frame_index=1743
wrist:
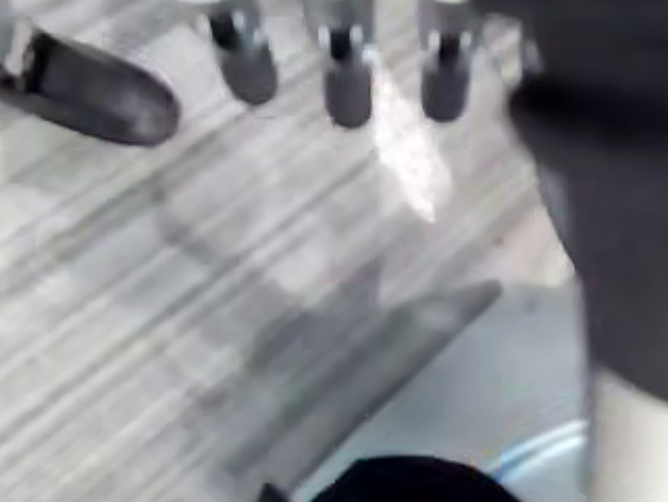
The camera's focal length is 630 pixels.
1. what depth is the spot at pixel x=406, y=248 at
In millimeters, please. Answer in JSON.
{"estimate_mm": 657}
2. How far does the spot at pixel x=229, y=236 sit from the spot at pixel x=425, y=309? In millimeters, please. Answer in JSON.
{"estimate_mm": 226}
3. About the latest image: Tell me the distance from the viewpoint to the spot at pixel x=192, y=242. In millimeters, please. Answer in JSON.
{"estimate_mm": 577}
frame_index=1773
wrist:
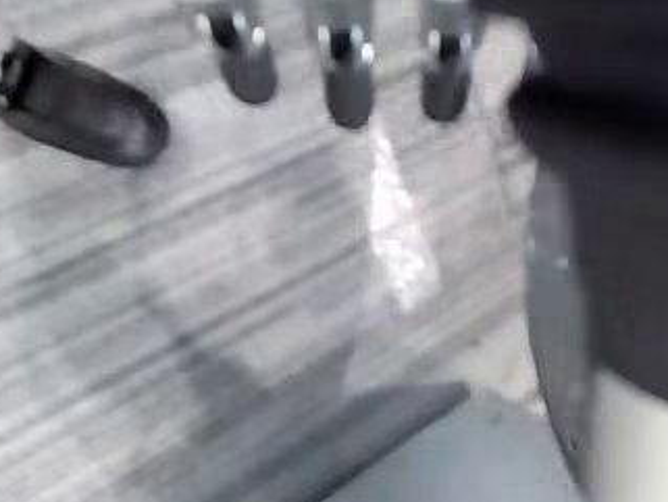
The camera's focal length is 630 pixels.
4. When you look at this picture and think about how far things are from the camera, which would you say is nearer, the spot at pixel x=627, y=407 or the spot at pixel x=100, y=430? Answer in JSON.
{"estimate": "spot at pixel x=627, y=407"}
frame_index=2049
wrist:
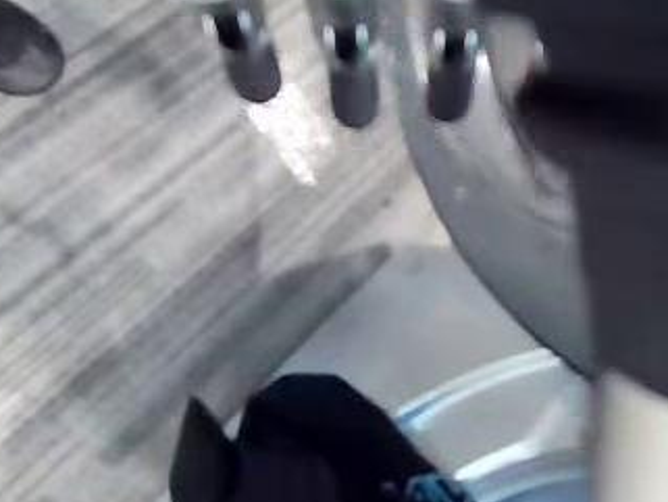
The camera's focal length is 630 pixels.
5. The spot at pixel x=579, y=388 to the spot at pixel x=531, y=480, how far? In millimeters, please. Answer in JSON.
{"estimate_mm": 69}
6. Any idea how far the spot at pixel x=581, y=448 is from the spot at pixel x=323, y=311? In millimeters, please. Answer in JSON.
{"estimate_mm": 343}
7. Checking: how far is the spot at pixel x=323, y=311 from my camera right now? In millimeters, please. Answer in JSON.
{"estimate_mm": 675}
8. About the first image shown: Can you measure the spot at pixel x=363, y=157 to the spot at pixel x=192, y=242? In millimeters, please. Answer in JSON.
{"estimate_mm": 186}
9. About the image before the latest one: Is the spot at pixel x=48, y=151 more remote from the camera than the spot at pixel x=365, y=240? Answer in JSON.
{"estimate": false}
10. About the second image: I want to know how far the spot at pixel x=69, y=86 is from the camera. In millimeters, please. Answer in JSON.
{"estimate_mm": 475}
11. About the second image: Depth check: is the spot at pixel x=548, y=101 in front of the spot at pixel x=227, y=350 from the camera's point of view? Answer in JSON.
{"estimate": true}
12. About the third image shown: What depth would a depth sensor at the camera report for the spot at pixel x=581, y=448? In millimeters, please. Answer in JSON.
{"estimate_mm": 379}
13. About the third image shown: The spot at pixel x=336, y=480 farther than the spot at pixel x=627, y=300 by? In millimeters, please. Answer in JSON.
{"estimate_mm": 362}
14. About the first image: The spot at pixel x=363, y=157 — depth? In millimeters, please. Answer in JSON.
{"estimate_mm": 628}
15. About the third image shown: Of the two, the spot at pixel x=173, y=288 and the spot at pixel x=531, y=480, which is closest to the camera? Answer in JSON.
{"estimate": "spot at pixel x=531, y=480"}
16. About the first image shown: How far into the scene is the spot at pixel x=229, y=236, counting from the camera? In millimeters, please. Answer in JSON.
{"estimate_mm": 589}
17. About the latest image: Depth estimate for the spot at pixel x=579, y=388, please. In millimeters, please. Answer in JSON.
{"estimate_mm": 407}
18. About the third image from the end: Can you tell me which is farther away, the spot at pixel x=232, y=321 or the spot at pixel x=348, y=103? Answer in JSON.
{"estimate": "spot at pixel x=232, y=321"}
